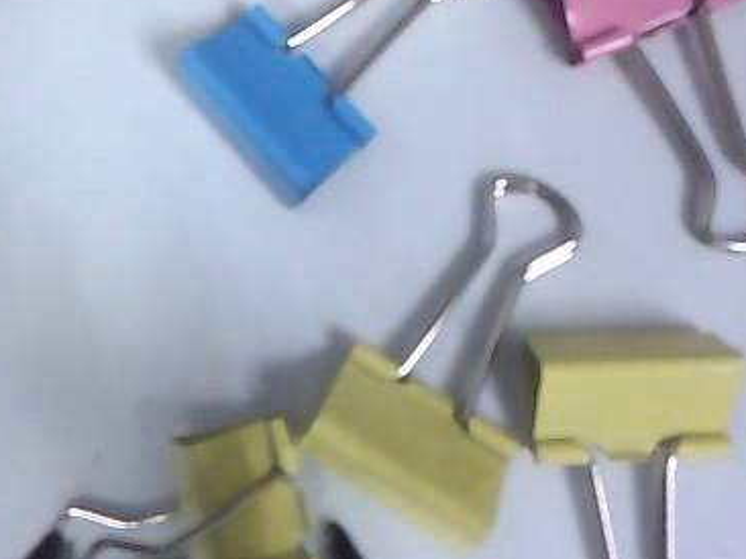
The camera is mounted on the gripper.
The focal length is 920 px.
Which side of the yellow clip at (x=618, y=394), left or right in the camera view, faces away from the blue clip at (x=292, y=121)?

right

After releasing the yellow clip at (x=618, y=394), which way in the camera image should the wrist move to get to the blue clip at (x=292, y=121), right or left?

left

